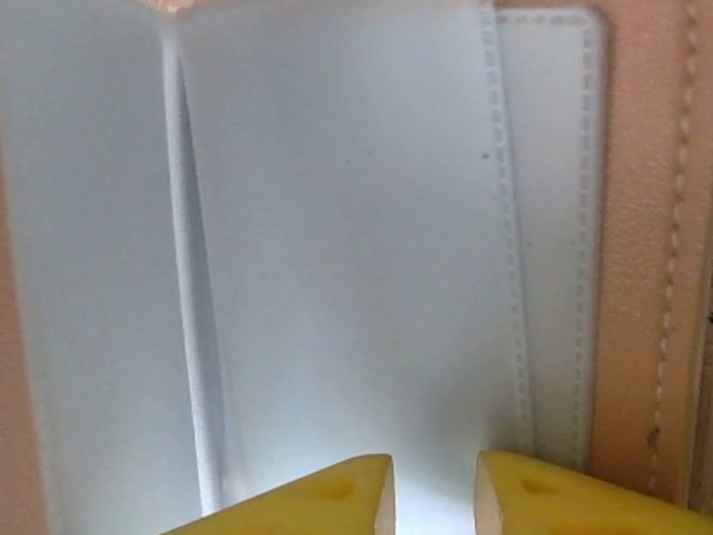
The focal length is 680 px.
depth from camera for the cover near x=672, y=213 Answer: 7.0 centimeters
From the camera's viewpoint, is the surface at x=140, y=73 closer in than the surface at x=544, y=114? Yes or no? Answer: No
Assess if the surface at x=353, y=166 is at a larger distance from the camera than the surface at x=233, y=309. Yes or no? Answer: No
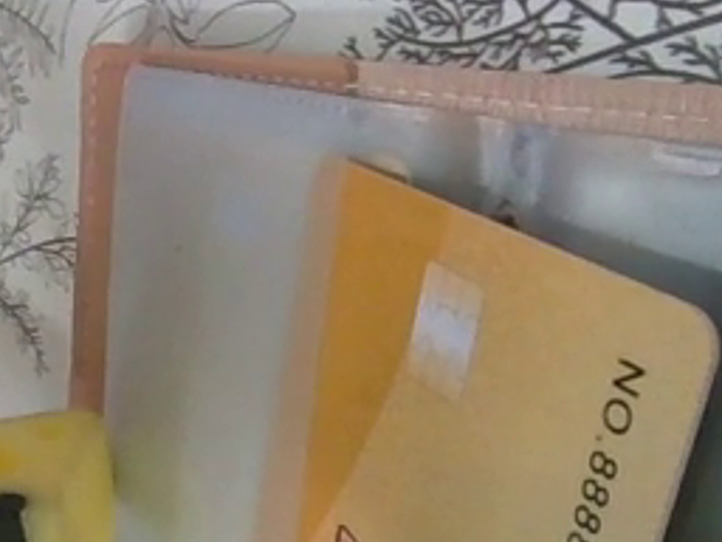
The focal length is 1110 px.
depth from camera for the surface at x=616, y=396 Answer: 8.7 centimeters
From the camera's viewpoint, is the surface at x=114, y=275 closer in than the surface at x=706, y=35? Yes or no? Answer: No
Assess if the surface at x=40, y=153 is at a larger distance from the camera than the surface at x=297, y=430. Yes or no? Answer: Yes
